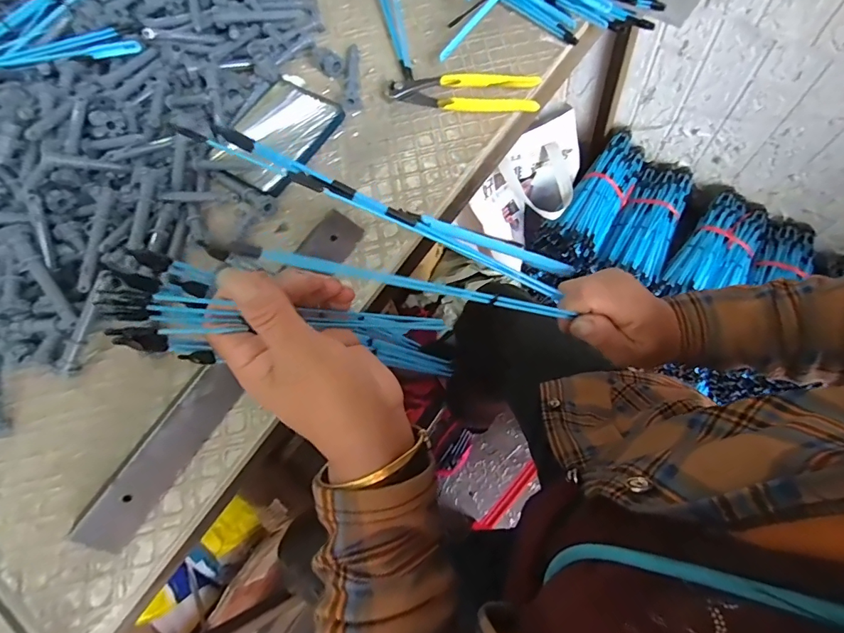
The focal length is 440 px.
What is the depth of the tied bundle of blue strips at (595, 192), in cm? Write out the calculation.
Edge pixels: (628, 131), (557, 259)
Real span across the view ≈ 29.5 cm
Span in the image = √((628 − 557)² + (259 − 131)²) = 146 px
Distance from the camera = focal length × real span / span in the image = 440 × 29.5 / 146 = 88.9 cm
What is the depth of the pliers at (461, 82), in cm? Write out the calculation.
Edge pixels: (387, 87), (537, 86)
Real span across the view ≈ 16.5 cm
Span in the image = √((537 − 387)² + (87 − 86)²) = 150 px
Distance from the camera = focal length × real span / span in the image = 440 × 16.5 / 150 = 48.4 cm
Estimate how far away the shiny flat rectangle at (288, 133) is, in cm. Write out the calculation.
Edge pixels: (320, 95), (242, 182)
Real span across the view ≈ 12.6 cm
Span in the image = √((320 − 242)² + (182 − 95)²) = 117 px
Distance from the camera = focal length × real span / span in the image = 440 × 12.6 / 117 = 47.4 cm
